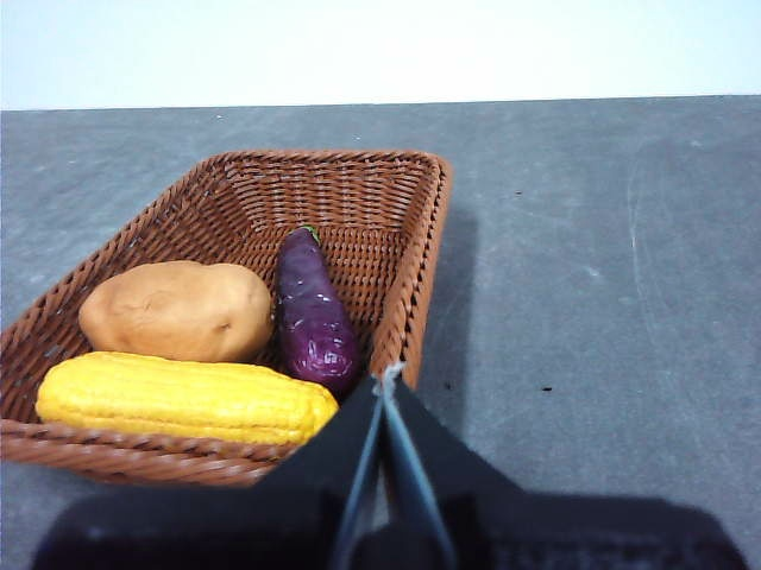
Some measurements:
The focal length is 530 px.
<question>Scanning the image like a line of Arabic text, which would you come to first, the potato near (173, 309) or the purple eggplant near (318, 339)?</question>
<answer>the purple eggplant</answer>
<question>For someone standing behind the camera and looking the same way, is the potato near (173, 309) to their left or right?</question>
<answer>left</answer>
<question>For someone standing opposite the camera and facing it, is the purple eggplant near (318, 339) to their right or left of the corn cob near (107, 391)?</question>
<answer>left</answer>
